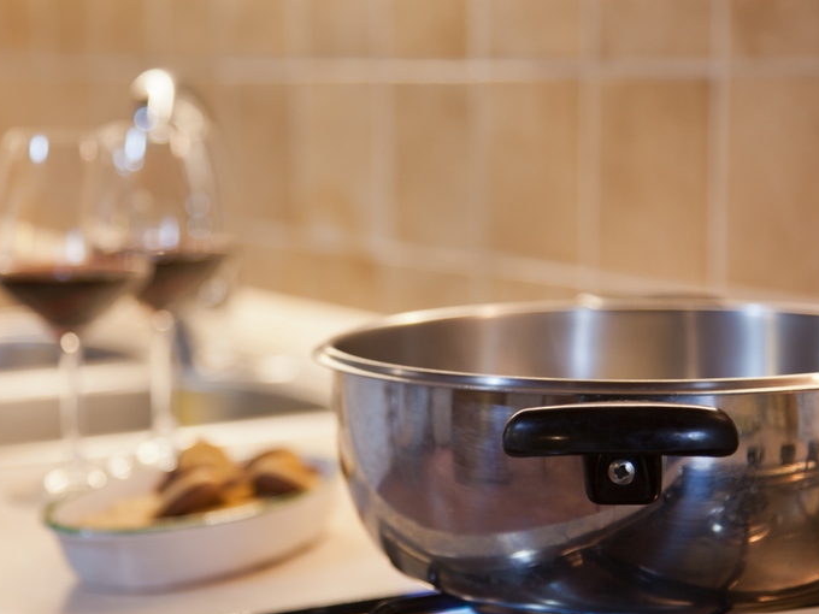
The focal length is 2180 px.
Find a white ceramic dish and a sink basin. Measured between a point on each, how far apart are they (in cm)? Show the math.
White ceramic dish: at (184, 536), depth ≈ 103.2 cm
Sink basin: at (46, 420), depth ≈ 151.3 cm
Gap across the image ≈ 14.7 cm
Depth gap = 151.3 - 103.2 = 48.1 cm
Distance = √(gap across the image² + depth gap²) = √(14.7² + 48.1²) = 50.3 cm
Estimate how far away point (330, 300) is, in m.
1.773
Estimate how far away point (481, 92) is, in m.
1.546
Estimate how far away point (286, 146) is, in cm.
179.3
